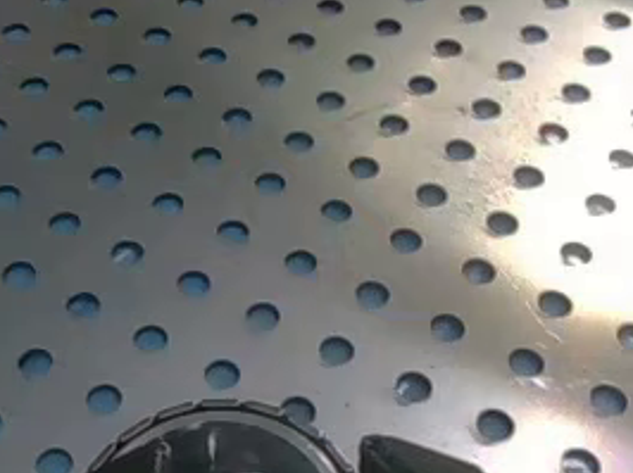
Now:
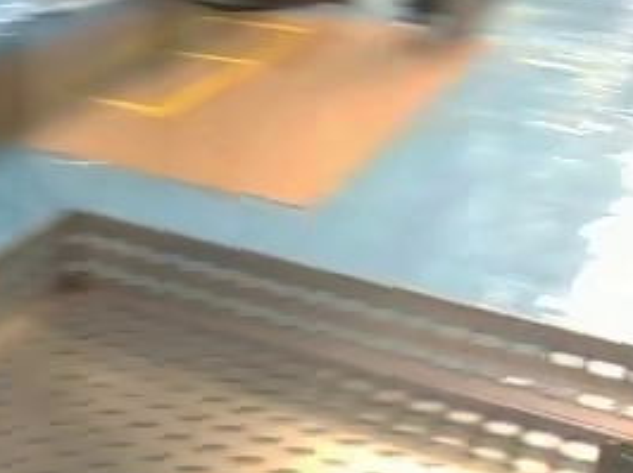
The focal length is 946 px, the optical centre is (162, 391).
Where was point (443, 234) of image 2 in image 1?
out of view
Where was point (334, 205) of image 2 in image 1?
out of view
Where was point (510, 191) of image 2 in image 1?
out of view
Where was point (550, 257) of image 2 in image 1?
out of view
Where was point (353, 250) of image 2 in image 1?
out of view
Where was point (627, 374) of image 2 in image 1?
out of view
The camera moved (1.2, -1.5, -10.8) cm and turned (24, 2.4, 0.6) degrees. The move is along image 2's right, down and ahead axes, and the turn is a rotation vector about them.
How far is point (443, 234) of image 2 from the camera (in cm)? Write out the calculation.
In image 1: out of view, so can't triangulate
Depth by eye ~ 48.2 cm
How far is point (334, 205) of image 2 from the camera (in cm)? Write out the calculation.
In image 1: out of view, so can't triangulate
Depth by eye ~ 51.2 cm
